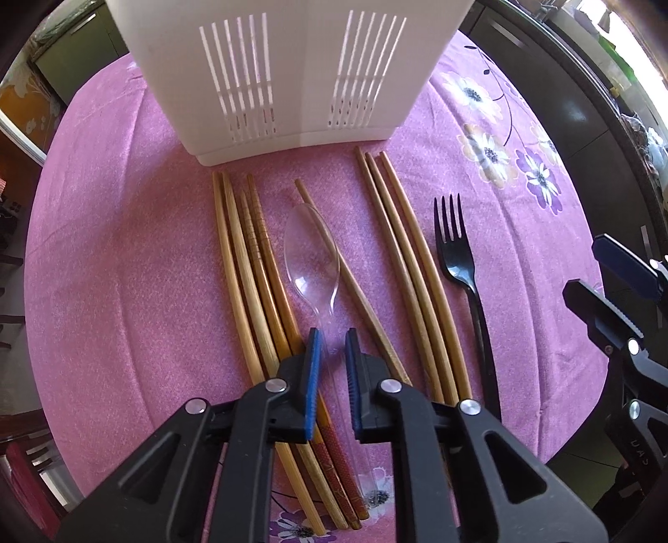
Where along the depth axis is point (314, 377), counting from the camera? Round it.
about 9 cm
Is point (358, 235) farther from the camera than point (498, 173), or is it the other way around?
point (498, 173)
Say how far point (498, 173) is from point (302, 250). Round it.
about 17 cm
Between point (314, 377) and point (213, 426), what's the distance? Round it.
about 4 cm
